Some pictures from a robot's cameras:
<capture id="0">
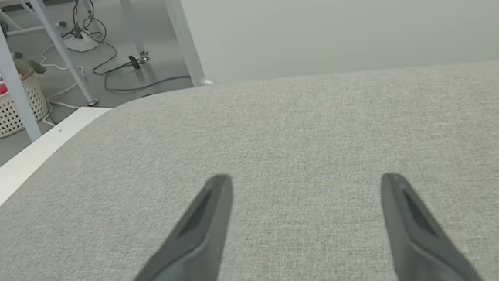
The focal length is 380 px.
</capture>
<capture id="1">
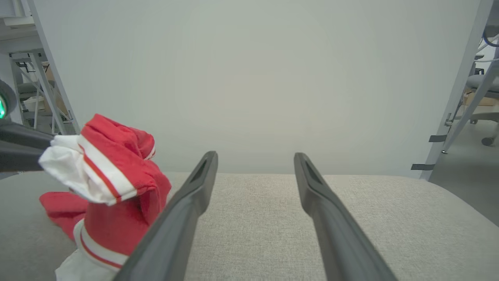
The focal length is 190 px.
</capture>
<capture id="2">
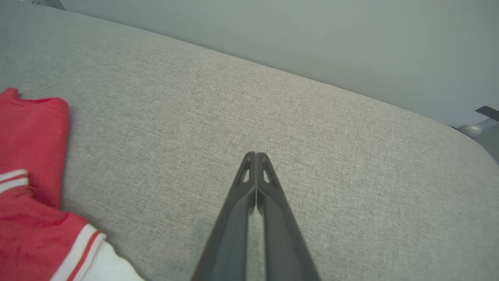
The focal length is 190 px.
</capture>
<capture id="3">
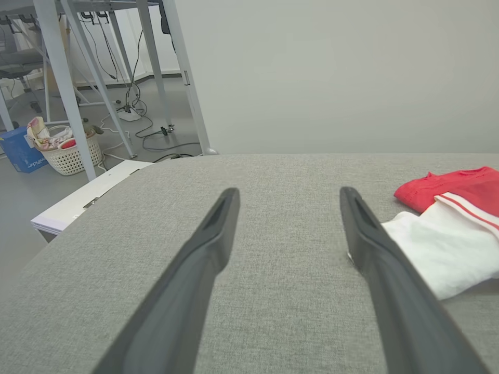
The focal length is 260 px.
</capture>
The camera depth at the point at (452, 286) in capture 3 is 16 centimeters.
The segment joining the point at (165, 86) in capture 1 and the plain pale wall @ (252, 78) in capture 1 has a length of 27 centimeters.
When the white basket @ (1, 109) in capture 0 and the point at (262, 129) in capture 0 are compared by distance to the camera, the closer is the point at (262, 129) in capture 0.
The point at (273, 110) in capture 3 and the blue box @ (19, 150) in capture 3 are 135 centimeters apart.
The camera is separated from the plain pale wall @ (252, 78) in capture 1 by 52 centimeters.
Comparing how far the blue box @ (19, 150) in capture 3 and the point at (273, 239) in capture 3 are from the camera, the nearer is the point at (273, 239) in capture 3.
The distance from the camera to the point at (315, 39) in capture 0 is 61 centimeters.
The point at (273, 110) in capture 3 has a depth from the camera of 62 centimeters.
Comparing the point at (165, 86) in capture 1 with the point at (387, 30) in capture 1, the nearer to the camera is the point at (387, 30) in capture 1.
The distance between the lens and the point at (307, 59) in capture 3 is 52 centimeters.
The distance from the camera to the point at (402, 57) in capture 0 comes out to 58 centimeters.
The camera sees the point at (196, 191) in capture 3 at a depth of 35 centimeters.
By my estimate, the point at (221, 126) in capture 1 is 60 centimeters from the camera.
